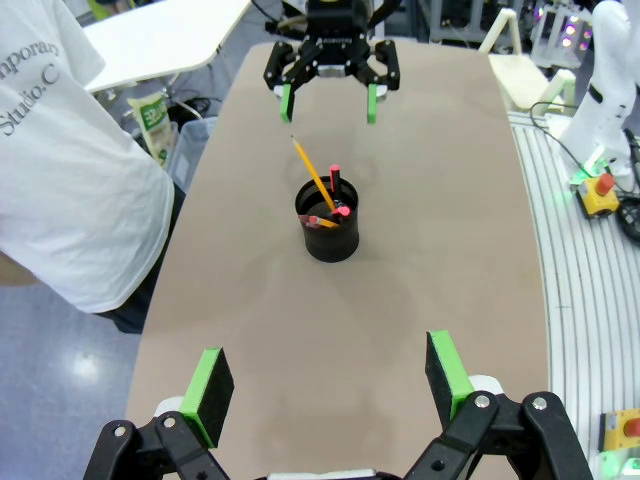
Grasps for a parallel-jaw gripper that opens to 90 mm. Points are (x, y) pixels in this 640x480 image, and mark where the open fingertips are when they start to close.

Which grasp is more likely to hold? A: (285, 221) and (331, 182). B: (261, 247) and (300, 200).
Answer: A

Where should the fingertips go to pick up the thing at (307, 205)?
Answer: [[296, 233], [336, 189]]

